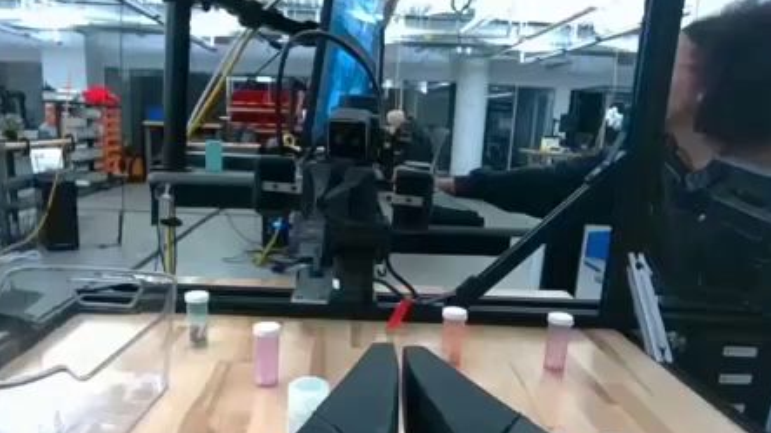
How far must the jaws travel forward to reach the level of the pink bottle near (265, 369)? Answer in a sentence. The pink bottle near (265, 369) lies ahead of the gripper tips, along the gripper axis, by 28.8 cm.
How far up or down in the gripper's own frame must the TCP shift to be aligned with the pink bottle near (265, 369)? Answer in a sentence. The gripper's vertical error to the pink bottle near (265, 369), expressed in its own frame, is 16.7 cm down.
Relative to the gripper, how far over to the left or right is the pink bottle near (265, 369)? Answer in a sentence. The lateral offset of the pink bottle near (265, 369) from the gripper fingertips is 7.6 cm left.
